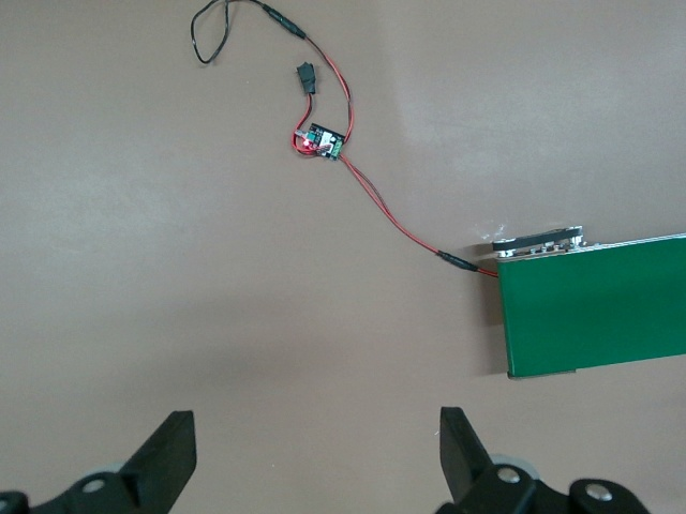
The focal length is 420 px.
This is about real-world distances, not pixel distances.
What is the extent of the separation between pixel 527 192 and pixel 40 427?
0.798m

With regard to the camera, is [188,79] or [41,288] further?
[41,288]

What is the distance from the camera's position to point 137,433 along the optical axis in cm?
62.6

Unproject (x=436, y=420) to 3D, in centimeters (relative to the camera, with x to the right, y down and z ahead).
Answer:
(13.2, 23.3, 60.6)

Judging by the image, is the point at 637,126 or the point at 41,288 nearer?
the point at 637,126

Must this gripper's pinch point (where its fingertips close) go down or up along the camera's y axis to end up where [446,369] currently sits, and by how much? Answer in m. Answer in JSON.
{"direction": "down", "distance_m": 0.094}

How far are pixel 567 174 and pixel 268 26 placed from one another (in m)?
0.443

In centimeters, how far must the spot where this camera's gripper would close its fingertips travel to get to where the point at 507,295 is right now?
40.6

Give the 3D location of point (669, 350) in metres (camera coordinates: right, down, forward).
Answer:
(0.397, 0.110, 0.506)

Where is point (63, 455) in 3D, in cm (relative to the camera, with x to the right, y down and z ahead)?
(-43.6, 30.0, 63.6)

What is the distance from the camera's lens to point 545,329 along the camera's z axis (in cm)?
51.3

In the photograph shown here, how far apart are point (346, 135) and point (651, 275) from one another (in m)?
0.417

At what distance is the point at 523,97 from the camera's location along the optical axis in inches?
21.38

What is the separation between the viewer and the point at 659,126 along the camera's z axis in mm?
541

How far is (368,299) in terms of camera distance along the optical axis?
1.926ft

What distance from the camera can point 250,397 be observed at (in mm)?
612

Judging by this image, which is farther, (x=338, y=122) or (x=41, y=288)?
(x=41, y=288)

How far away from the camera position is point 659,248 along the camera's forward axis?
0.494 meters

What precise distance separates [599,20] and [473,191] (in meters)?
0.264

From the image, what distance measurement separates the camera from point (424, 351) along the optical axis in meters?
0.594

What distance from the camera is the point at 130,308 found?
23.69 inches

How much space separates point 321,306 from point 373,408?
170mm

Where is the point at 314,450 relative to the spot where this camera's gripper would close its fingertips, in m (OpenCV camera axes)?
(-0.037, 0.221, 0.455)

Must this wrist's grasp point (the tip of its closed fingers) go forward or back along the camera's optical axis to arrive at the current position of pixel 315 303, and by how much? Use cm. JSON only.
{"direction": "forward", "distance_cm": 42.6}

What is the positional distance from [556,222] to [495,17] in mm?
280
